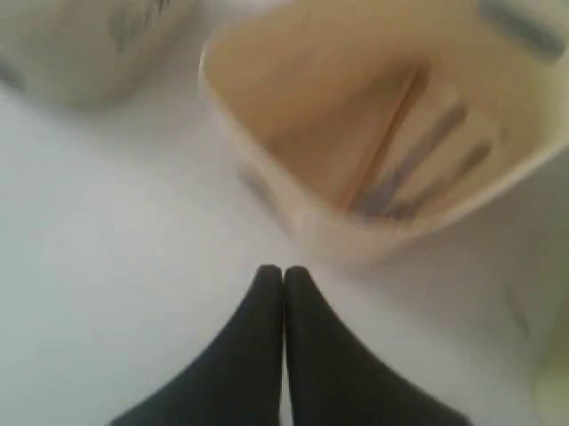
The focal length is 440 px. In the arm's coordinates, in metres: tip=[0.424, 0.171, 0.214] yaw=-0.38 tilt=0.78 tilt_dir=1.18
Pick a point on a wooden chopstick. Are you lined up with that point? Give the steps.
Wooden chopstick: pixel (383, 142)
Going straight down, the gripper lands at: (273, 362)
Offset right in the image: about 0.098 m
Offset up in the image: about 0.190 m
Image right, in the arm's axes = (cos(yaw), sin(yaw)) = (cos(-0.38), sin(-0.38)) = (0.929, -0.371)
Image up, in the arm's axes = (-sin(yaw), cos(yaw)) = (0.371, 0.929)
Move = offset right * image right + offset up * image up = 0.098 * (0.929, -0.371) + 0.190 * (0.371, 0.929) = (0.162, 0.140) m
Target = tip + move = (0.424, 0.171) + (0.162, 0.140) = (0.586, 0.311) m
Distance to move = sqrt(0.162^2 + 0.140^2) = 0.214 m
Lined up (within 0.02 m)? 0.214 >= 0.02, so no
